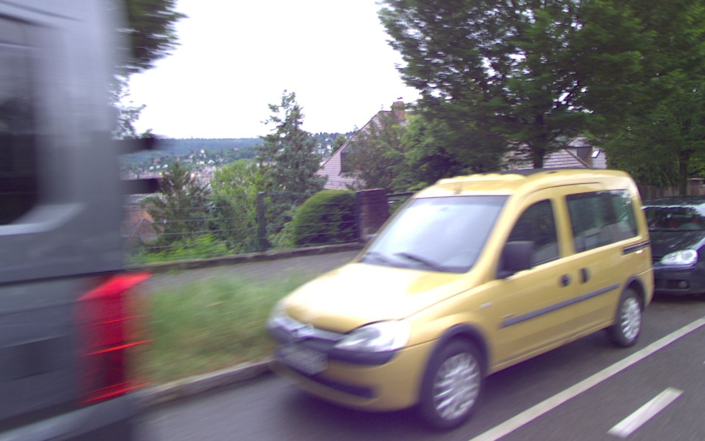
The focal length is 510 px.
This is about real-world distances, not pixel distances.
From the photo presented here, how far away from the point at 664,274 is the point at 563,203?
360cm

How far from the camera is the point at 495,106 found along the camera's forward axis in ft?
26.1

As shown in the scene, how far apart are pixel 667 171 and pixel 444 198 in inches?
856

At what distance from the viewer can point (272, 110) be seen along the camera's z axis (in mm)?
29004

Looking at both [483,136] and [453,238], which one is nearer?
[453,238]

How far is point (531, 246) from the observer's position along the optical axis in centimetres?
471

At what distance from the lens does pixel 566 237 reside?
5368 mm

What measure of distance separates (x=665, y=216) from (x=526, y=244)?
234 inches

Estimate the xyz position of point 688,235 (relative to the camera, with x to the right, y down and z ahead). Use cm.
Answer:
(483, 21, 727)

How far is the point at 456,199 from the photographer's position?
4.63m

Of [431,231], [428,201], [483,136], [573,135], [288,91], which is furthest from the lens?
[288,91]

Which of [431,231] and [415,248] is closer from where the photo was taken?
[415,248]

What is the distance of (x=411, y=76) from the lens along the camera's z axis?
900 centimetres

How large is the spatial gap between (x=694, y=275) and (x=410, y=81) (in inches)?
198

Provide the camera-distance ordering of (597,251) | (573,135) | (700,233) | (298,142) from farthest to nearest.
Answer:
1. (298,142)
2. (573,135)
3. (700,233)
4. (597,251)

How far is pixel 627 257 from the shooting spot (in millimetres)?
4985

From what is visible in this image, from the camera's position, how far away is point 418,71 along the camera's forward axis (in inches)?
339

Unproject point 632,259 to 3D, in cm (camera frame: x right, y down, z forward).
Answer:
(277, 36, 503)

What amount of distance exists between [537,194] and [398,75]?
4911mm

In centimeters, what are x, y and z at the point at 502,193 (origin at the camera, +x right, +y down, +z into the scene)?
(126, -22, 424)

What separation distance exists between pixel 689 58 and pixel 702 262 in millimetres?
2843

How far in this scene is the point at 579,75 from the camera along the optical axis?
744 centimetres

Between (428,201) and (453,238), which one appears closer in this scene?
(428,201)
